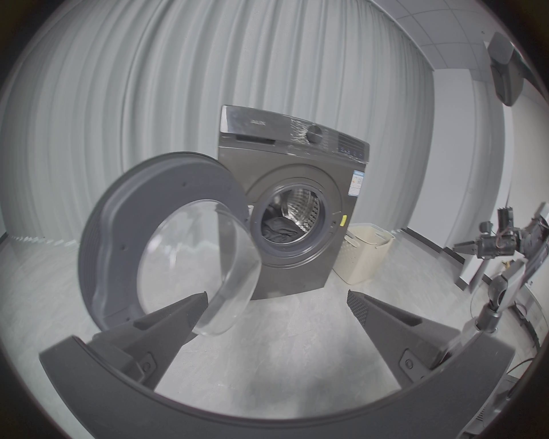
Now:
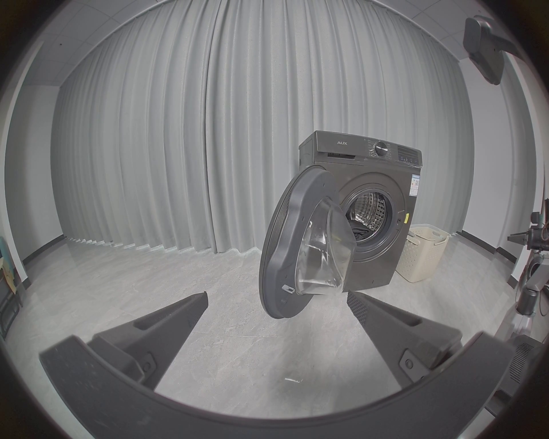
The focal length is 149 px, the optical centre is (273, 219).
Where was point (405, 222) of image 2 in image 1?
[341, 225]
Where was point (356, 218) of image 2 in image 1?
[288, 215]
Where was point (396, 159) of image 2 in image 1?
[334, 150]
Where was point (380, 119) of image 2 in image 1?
[331, 108]
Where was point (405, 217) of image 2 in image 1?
[341, 220]
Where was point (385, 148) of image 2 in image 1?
[320, 134]
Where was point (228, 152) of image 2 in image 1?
[148, 133]
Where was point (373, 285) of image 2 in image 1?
[304, 289]
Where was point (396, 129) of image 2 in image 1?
[348, 122]
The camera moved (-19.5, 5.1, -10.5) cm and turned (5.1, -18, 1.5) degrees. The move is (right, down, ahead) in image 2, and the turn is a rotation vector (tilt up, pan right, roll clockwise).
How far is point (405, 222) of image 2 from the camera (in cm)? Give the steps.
In image 1: (341, 225)
Lens distortion: too large to triangulate
Estimated depth ≈ 63.1 cm
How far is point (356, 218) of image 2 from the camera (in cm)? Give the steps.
In image 1: (288, 215)
Lens distortion: too large to triangulate
Estimated depth ≈ 92.3 cm
